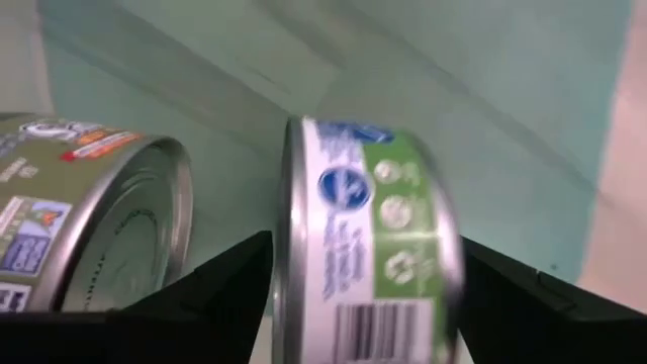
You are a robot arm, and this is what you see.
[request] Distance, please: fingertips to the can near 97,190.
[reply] 74mm
